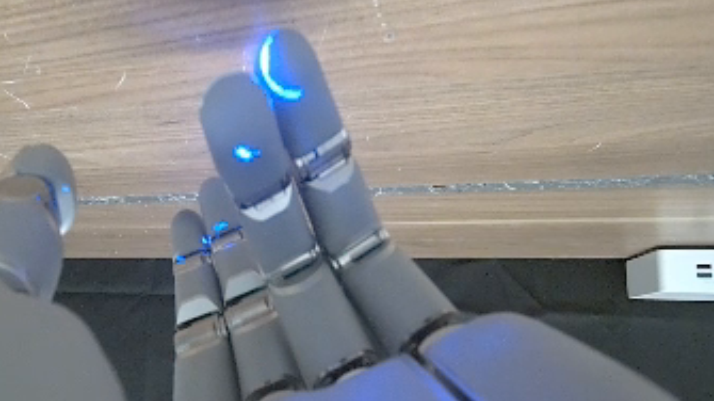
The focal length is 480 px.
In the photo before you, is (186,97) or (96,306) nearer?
(186,97)

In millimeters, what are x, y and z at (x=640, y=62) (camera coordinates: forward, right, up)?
(250, 119, 52)

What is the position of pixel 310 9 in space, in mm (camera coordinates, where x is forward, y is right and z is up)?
(202, -21, 68)

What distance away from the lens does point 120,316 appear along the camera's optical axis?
63.8 cm

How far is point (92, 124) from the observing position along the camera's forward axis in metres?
0.281

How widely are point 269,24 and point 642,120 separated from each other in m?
0.211

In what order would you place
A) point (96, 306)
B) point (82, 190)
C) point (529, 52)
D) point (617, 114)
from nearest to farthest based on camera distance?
point (529, 52), point (617, 114), point (82, 190), point (96, 306)

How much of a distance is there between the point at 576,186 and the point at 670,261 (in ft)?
0.787

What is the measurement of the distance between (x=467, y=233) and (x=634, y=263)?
216 millimetres

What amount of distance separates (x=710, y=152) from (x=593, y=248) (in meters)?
0.241

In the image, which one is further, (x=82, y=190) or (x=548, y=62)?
(x=82, y=190)

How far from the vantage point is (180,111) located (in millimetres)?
271

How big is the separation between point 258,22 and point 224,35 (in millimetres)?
18

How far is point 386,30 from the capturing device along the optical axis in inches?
8.57

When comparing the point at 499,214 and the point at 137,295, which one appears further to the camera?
the point at 137,295

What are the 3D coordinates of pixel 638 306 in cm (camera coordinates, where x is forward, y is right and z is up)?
(61.9, 31.6, -11.8)

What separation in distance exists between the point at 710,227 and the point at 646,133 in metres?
0.242

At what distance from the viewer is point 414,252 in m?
0.595

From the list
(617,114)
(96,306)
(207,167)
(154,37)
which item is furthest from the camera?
(96,306)

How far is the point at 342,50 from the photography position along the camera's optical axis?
0.228 m

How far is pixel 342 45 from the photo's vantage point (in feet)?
0.738

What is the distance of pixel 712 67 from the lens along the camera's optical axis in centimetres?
25.6

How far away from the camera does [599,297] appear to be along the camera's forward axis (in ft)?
2.043
